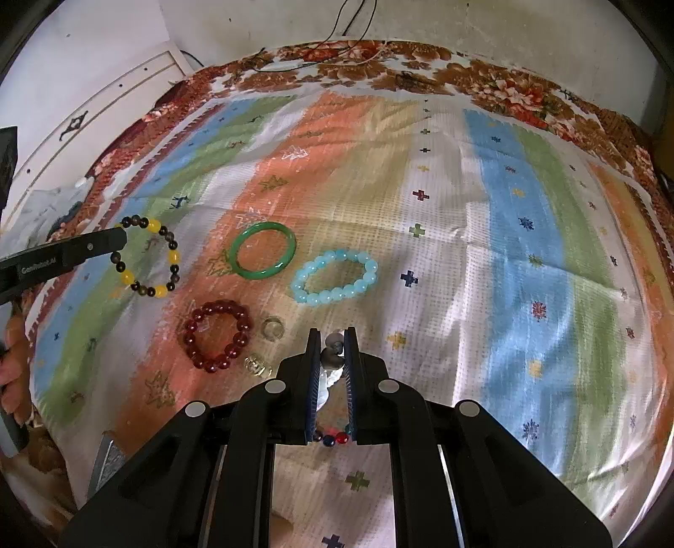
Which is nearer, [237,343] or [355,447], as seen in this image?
[355,447]

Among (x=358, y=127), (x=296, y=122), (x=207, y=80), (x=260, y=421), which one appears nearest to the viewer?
(x=260, y=421)

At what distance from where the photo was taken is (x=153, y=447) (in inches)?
1.79

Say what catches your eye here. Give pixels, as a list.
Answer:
- green bangle (262, 251)
- multicoloured bead bracelet (332, 439)
- red bead bracelet (217, 335)

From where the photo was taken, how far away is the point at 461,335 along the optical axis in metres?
0.20

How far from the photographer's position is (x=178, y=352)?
0.686 ft

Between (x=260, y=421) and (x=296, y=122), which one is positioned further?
(x=296, y=122)

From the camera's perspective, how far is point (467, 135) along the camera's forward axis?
0.36m

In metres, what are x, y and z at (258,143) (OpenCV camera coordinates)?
(-0.135, -0.231, 0.395)

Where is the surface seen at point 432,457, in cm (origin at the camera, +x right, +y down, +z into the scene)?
(2.3, 4.3, 4.8)

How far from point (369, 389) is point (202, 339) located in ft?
0.64

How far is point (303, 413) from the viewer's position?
0.226ft

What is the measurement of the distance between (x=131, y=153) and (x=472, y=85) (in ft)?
3.13

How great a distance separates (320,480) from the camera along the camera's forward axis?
0.475 ft

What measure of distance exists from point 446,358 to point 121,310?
1.165 feet

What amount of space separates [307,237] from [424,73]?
2.079 feet

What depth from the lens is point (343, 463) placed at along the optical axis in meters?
0.15

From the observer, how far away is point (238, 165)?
1.172ft
